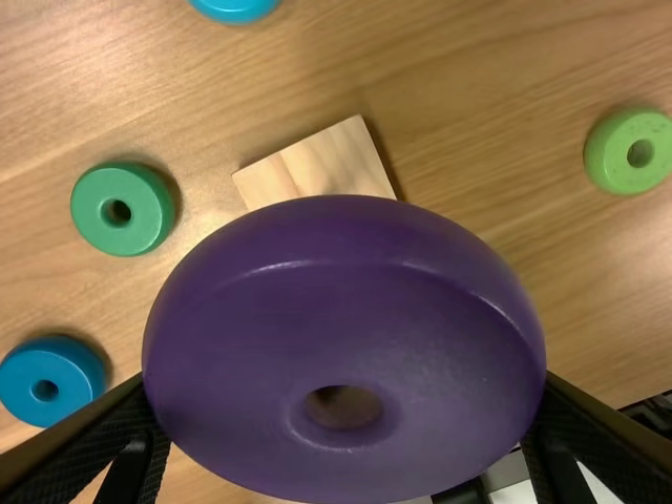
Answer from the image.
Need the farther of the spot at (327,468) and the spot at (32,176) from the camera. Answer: spot at (32,176)
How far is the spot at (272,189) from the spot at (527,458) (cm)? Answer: 19.5
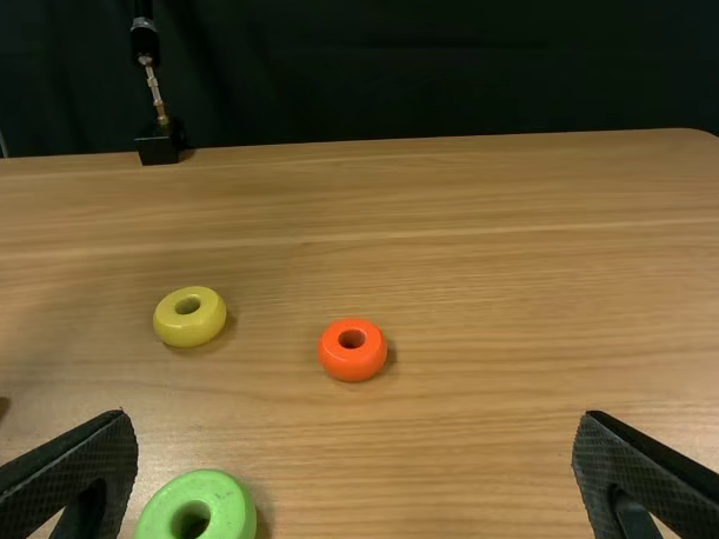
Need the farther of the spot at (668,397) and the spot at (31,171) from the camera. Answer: spot at (31,171)
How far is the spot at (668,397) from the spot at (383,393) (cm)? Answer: 16.9
